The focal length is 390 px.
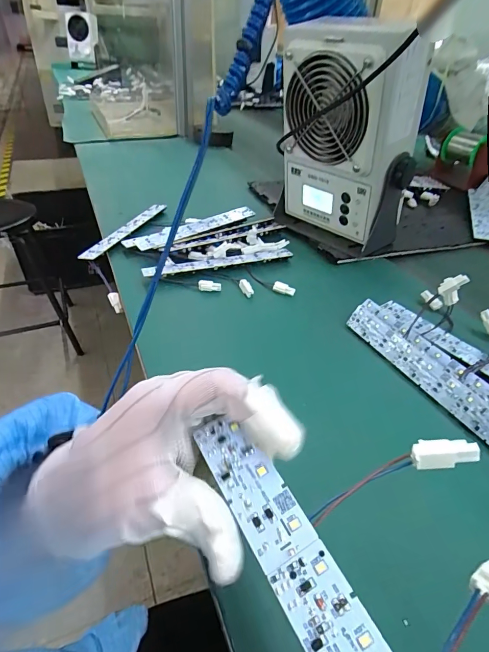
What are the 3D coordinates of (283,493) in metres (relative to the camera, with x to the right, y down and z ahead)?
(0.016, 0.068, 0.159)

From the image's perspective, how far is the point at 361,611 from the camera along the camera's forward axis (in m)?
0.133

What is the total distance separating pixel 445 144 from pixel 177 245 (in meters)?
0.710

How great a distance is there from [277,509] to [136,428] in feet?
0.225

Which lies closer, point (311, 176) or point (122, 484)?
point (122, 484)

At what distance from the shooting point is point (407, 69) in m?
0.411

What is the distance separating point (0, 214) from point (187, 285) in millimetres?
1132

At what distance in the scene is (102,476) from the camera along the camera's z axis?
0.534 feet

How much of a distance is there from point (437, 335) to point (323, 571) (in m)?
0.317

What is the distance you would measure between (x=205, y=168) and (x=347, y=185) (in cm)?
48.5

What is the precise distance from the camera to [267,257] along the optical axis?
1.700 feet

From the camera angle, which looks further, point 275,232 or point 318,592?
point 275,232

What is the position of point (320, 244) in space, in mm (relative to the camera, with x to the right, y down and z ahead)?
(110, -117, 559)

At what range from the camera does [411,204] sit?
0.739 meters

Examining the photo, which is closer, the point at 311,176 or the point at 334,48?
the point at 334,48

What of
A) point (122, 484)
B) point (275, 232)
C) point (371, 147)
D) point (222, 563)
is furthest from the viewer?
point (275, 232)

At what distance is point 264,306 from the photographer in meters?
0.458

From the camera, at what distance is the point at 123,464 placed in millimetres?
164

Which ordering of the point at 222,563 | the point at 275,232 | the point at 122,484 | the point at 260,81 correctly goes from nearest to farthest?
the point at 222,563
the point at 122,484
the point at 275,232
the point at 260,81

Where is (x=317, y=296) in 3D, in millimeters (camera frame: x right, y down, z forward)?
(87, -36, 464)

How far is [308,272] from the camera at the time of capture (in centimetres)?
50.9

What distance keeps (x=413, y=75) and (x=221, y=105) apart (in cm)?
31.6

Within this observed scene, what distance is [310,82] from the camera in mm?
475
